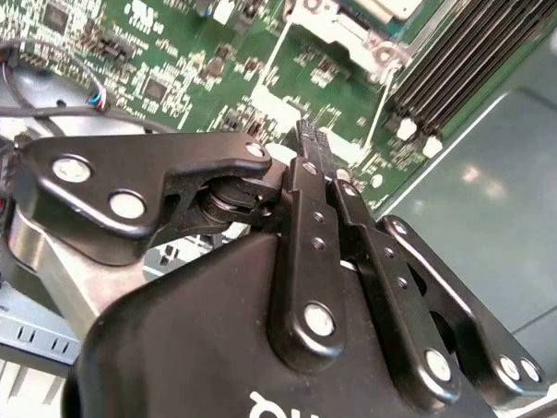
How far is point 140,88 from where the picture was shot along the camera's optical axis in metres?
0.212

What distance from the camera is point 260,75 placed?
0.207 meters

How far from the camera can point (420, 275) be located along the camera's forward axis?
113mm

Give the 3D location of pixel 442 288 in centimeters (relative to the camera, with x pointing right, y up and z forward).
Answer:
(4.9, -2.4, 10.9)

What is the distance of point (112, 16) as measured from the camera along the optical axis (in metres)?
0.189

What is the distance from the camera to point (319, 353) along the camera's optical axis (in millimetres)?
62

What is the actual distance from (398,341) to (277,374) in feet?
0.092

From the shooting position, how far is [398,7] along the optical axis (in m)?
0.179

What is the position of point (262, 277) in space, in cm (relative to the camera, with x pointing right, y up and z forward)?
(-0.3, -1.5, 8.0)

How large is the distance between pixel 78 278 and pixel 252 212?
0.060 metres

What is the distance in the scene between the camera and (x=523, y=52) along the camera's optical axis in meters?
0.197

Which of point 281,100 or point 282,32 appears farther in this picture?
point 281,100

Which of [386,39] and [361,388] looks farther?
[386,39]

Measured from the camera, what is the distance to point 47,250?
7.0cm

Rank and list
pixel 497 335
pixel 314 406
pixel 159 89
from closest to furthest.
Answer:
pixel 314 406, pixel 497 335, pixel 159 89

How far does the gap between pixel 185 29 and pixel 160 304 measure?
0.575 ft

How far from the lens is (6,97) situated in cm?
21.4

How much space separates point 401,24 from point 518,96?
0.248 feet

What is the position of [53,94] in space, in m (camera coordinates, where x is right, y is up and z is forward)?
(-0.141, 0.072, 0.227)

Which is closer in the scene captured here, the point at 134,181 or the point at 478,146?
the point at 134,181

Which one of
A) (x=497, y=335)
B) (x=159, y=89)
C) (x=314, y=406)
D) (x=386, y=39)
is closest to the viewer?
(x=314, y=406)

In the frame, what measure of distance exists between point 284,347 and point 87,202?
0.145 ft
